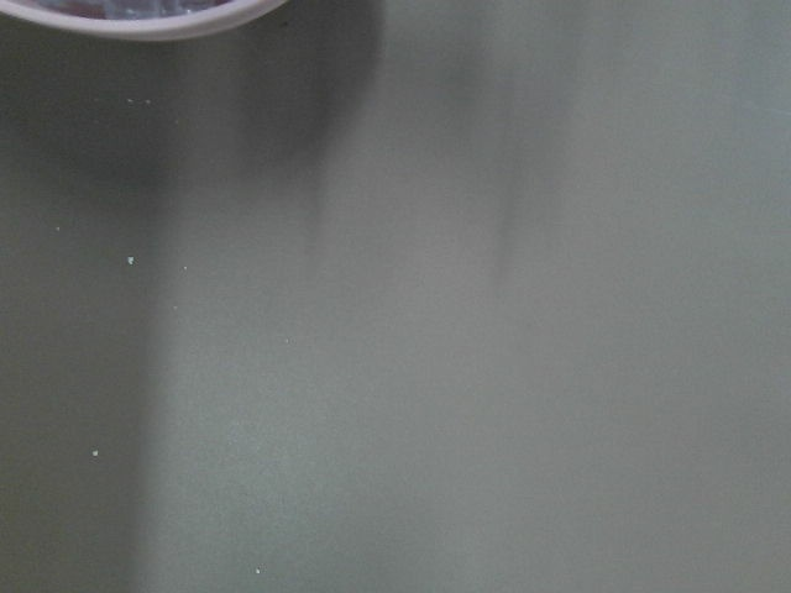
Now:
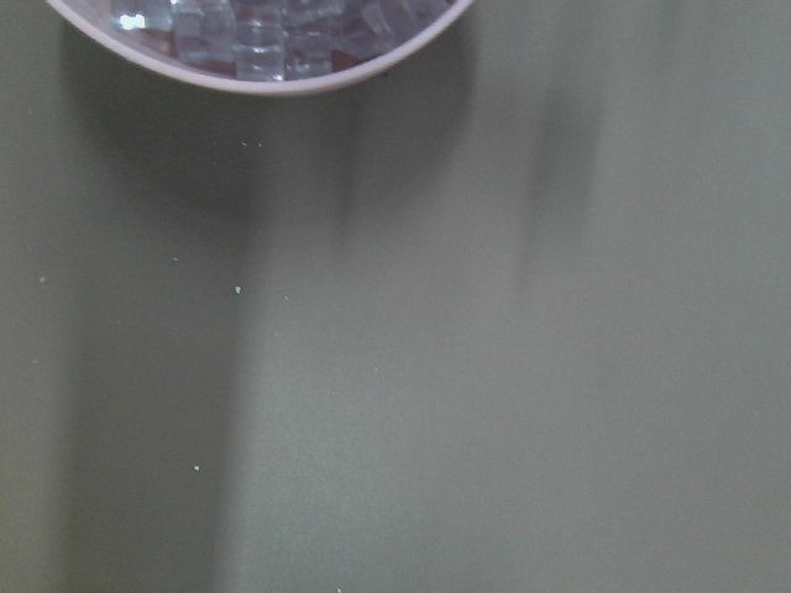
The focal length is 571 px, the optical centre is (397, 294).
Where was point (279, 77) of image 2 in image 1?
[156, 18]
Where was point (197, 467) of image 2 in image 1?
[97, 453]
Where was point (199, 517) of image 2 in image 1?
[103, 505]
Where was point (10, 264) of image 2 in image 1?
out of view
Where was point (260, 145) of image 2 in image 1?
[147, 100]
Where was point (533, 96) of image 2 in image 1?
[444, 47]
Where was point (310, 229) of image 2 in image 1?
[209, 192]
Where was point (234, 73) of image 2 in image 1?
[101, 16]
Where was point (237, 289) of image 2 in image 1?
[130, 260]
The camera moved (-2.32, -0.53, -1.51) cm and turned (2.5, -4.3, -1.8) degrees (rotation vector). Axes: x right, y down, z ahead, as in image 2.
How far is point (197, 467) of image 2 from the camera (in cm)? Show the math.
In image 1: (97, 453)
Lens distortion: small
With the camera's turn undone = (97, 453) rotated by (-2.5, 4.3, 1.8) degrees = (141, 465)
Disparity in x = 141 − 197 = -56 px
Pixels from centre = 141 − 397 = -256 px
Depth = (focal length × move right − pixels from centre × move ahead) / disparity = (571 × (-2.32) − (-256) × (-1.51)) / (-56) = (-1324.72 − 386.56) / (-56) = -1711.28 / (-56) = 30.6 cm
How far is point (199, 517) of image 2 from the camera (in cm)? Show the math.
In image 1: (103, 505)
Lens distortion: small
With the camera's turn undone = (103, 505) rotated by (-2.5, 4.3, 1.8) degrees = (144, 517)
Disparity in x = 144 − 199 = -55 px
Pixels from centre = 144 − 397 = -253 px
Depth = (focal length × move right − pixels from centre × move ahead) / disparity = (571 × (-2.32) − (-253) × (-1.51)) / (-55) = (-1324.72 − 382.03) / (-55) = -1706.75 / (-55) = 31.0 cm
